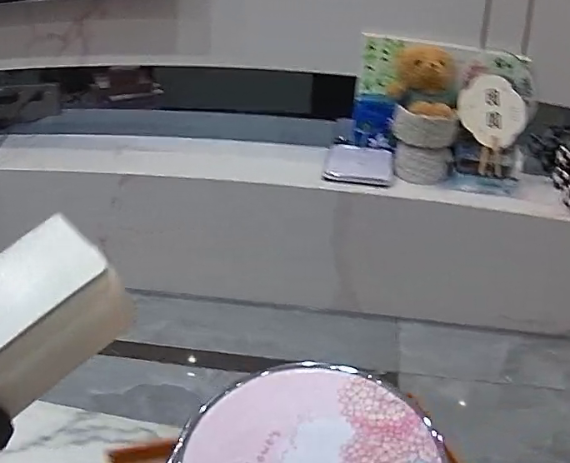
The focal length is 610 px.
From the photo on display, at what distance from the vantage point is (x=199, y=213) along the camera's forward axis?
1.38 m

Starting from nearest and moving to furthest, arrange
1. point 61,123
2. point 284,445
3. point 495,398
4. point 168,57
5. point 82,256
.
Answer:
point 284,445
point 82,256
point 495,398
point 168,57
point 61,123

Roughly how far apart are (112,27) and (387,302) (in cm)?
95.7

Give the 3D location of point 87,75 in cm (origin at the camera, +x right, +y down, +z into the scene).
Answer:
(-52.4, -43.1, 159.2)

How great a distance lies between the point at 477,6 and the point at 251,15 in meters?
0.52

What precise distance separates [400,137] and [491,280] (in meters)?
0.38

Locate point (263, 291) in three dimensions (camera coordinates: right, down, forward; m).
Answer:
(-0.049, 0.139, 1.445)

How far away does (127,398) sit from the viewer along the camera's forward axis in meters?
1.15

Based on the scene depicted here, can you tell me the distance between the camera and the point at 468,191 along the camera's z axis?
1341 millimetres

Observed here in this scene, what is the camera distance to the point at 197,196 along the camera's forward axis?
4.478 ft

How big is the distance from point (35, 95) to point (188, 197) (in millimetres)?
589

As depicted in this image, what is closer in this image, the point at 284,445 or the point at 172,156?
the point at 284,445

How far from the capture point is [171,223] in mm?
1401

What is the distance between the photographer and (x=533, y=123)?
148.2cm

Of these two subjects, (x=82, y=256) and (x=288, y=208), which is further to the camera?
(x=288, y=208)

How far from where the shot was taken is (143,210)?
1399 mm

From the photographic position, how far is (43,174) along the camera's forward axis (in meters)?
1.39

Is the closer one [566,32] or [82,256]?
[82,256]

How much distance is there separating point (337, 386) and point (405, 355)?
47.57 inches

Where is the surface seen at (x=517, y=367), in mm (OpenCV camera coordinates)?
(505, 286, 1273)

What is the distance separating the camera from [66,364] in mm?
192

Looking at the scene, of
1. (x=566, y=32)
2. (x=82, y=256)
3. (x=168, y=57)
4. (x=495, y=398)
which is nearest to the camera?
(x=82, y=256)

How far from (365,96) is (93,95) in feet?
2.36
